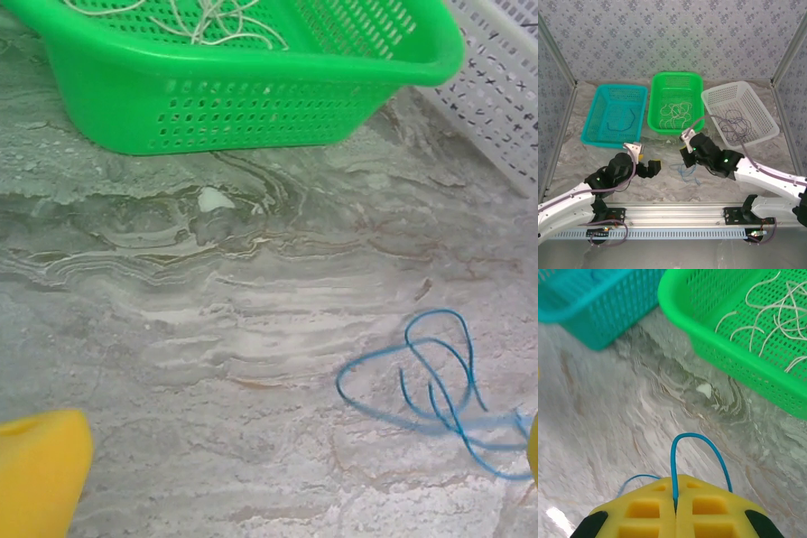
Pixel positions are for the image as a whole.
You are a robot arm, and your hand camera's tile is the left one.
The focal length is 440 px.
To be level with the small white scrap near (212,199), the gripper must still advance 18.5 centimeters.
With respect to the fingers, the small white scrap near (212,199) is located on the left.
